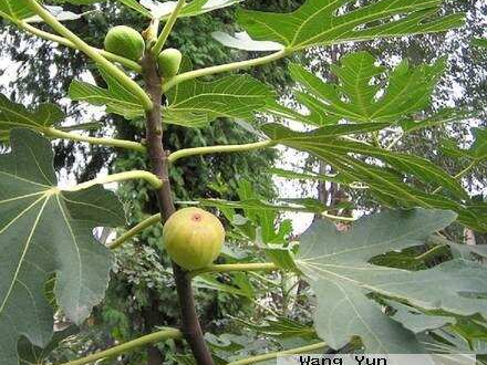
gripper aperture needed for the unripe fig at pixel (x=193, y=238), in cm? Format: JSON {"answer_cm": 4.1}
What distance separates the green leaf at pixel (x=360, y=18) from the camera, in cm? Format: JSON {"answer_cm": 72.9}
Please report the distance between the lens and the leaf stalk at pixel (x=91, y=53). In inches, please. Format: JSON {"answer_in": 27.6}
